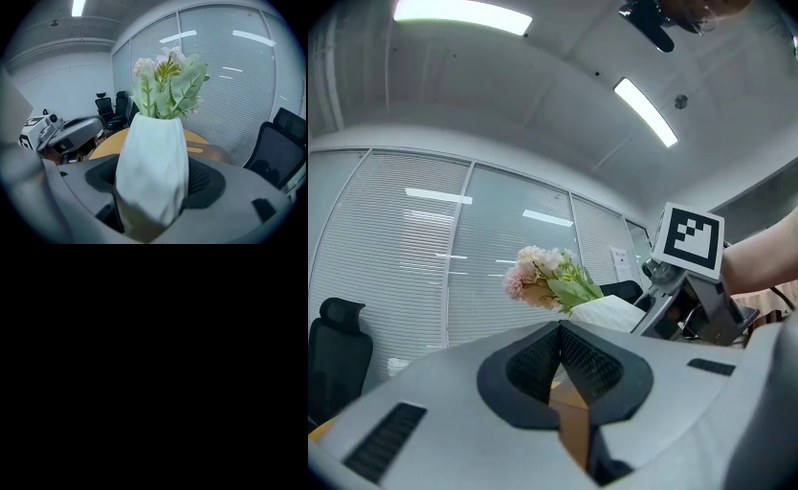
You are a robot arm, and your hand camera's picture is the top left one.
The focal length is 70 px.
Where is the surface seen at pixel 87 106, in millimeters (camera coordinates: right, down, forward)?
(-2075, -420, 1752)

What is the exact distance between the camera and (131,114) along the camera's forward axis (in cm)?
132.1

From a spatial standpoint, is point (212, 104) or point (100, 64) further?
point (100, 64)

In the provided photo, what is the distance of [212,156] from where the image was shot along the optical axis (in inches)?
8.21

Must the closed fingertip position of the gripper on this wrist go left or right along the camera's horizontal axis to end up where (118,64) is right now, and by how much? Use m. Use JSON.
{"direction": "left", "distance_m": 0.956}

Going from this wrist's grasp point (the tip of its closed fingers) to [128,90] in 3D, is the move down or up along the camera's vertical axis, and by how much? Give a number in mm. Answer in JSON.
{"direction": "up", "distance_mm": 742}

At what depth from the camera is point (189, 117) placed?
2.811 feet

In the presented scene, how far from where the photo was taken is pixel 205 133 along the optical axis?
2.512ft

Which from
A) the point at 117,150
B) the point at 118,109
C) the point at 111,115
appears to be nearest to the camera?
the point at 117,150

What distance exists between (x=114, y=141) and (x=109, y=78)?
233.1 centimetres

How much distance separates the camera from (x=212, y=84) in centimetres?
56.1

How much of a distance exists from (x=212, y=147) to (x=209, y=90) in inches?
26.00

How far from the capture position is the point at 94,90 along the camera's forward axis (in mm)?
1784

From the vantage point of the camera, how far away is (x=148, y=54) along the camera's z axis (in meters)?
0.909

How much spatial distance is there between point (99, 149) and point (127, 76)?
154.9cm

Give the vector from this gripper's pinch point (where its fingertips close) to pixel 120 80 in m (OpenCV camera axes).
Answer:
(-0.866, -1.109, 1.546)

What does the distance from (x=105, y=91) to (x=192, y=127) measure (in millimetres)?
2584

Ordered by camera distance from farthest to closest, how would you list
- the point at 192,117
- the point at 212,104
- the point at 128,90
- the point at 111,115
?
the point at 111,115 > the point at 128,90 > the point at 192,117 > the point at 212,104

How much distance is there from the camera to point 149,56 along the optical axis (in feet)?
3.013

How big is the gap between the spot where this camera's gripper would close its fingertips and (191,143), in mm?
226

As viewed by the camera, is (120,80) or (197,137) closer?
(197,137)

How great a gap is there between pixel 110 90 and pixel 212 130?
9.084ft

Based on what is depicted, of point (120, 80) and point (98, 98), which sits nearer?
point (120, 80)

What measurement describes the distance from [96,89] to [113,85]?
55.2cm

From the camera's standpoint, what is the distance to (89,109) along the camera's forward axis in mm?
1818

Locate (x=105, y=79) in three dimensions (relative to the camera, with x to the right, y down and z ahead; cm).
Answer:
(-155.6, -132.1, 187.0)

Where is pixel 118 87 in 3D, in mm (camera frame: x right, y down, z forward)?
(-1003, -929, 1836)
